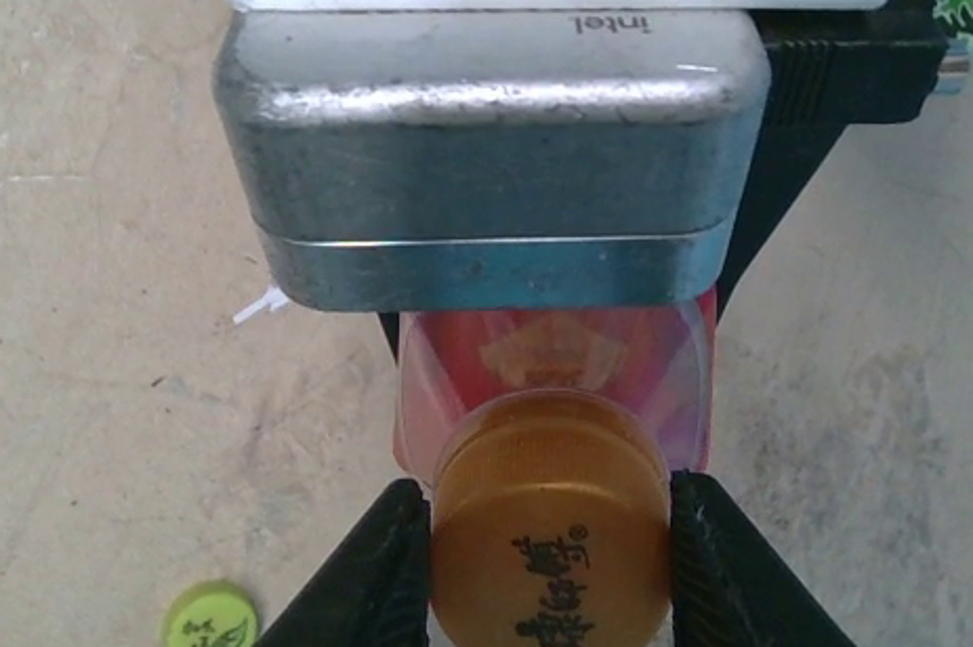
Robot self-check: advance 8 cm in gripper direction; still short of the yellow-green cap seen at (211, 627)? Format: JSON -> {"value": true}
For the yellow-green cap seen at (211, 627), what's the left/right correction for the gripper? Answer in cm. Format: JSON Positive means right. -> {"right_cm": -11.5}
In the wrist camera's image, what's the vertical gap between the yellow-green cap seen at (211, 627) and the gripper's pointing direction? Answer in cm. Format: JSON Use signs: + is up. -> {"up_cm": -17.3}
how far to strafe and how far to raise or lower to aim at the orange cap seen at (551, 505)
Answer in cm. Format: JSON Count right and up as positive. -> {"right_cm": 0.0, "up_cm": 0.7}
